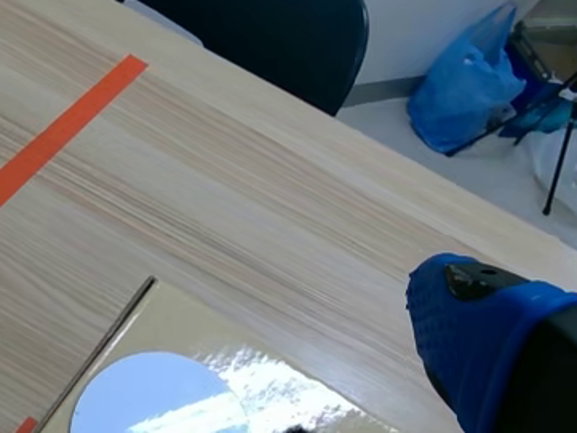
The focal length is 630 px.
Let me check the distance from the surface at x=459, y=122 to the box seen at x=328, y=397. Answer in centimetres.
171.1
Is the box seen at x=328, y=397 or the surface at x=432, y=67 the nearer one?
box seen at x=328, y=397
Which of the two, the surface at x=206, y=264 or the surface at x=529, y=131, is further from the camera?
surface at x=529, y=131
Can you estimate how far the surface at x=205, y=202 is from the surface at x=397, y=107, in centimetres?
160.3
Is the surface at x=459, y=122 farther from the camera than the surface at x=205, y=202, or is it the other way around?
surface at x=459, y=122
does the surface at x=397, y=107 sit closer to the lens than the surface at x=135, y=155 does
Nope.
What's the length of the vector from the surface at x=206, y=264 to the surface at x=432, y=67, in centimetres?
166.4
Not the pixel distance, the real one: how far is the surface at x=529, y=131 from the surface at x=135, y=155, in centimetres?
175.5
